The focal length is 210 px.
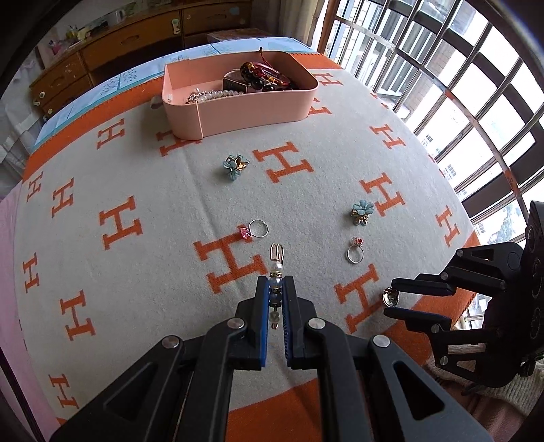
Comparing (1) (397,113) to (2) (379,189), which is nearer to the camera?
(2) (379,189)

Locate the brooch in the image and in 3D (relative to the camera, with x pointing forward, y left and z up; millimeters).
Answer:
[389, 296], at (160, -107, -60)

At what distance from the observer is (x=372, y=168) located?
8.48 inches

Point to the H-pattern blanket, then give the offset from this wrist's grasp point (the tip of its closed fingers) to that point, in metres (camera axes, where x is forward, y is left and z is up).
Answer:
(136, 176), offset (0.049, 0.139, 0.090)

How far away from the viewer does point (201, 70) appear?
0.221 metres

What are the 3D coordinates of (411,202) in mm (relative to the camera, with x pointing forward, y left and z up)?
(206, -168, 33)

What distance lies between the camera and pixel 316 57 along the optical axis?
0.319 metres

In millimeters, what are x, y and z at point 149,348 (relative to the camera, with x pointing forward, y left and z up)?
(129, 98, -95)

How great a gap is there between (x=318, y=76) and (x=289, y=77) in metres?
0.084

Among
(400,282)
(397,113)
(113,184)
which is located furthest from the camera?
(397,113)

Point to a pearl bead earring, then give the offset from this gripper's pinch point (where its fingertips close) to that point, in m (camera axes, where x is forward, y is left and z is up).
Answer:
(276, 269), offset (-0.002, -0.004, 0.011)

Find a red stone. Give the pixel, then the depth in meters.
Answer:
(355, 250), 0.177 meters

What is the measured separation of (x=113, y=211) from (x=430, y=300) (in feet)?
1.118

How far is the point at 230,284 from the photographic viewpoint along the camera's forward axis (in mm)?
156

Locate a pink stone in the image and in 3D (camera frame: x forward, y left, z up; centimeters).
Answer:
(255, 231), at (17.3, 1.3, -0.1)

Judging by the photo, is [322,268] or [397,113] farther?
[397,113]

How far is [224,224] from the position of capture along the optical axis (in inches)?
6.78

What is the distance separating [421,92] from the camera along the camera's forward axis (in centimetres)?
121.6

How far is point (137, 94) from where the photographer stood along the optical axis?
9.05 inches

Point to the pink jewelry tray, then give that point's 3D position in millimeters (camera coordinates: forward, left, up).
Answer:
[245,106], at (184, 26, 125)

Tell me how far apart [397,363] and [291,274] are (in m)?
0.115

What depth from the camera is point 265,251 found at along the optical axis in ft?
0.551

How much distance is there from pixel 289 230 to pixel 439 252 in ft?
0.613
